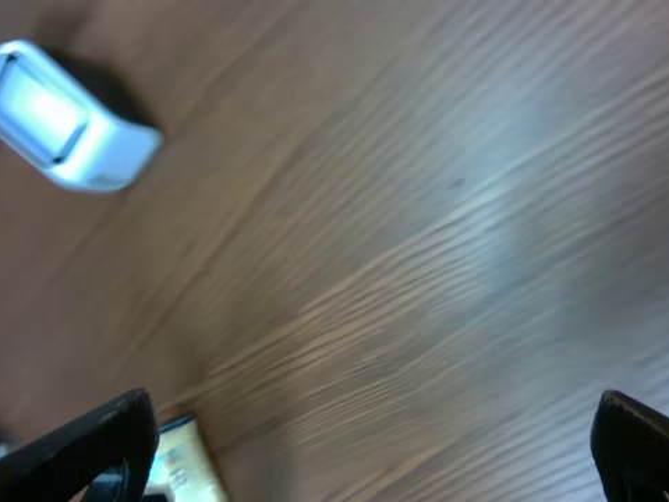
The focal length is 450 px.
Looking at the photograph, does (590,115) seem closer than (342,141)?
Yes

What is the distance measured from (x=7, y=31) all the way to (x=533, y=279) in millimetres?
627

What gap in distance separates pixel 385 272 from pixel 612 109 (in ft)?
0.668

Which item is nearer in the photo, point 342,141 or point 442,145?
point 442,145

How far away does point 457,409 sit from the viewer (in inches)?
14.48

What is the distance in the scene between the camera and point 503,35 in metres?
0.307

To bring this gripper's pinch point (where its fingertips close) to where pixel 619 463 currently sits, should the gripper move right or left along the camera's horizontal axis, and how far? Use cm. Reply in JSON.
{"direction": "right", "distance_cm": 4.6}

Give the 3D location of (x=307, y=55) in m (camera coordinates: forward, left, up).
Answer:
(0.379, 0.022, 0.163)

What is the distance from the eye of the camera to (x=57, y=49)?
513 millimetres

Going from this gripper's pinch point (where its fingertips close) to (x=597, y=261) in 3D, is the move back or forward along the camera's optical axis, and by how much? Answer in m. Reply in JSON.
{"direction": "forward", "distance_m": 0.207}

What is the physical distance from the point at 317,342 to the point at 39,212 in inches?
15.56

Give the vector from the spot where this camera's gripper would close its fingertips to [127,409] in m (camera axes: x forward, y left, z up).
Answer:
(-0.006, 0.047, 0.004)

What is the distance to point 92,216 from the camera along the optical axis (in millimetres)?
533

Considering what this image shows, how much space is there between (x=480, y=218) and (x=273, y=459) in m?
0.324

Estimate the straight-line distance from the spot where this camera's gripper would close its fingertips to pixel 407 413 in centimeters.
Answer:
32.0

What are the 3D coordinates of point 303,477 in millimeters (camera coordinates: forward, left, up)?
(456, 30, -227)

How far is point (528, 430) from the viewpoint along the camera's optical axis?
34.3 cm

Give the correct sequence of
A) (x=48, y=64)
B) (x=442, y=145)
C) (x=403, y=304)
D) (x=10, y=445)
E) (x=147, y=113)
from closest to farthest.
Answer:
(x=442, y=145) < (x=403, y=304) < (x=48, y=64) < (x=147, y=113) < (x=10, y=445)

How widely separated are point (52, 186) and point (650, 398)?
63.4 cm

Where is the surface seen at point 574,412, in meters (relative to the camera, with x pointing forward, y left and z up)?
(0.324, -0.181, -0.121)

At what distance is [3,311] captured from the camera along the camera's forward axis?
647 mm

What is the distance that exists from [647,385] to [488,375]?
111 millimetres

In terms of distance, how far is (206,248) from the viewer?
1.521ft

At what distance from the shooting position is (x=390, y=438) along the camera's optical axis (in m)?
0.402

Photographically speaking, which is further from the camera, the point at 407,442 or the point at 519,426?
the point at 407,442

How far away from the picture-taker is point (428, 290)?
0.363 metres

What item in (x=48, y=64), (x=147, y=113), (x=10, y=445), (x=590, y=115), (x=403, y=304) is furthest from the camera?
(x=10, y=445)
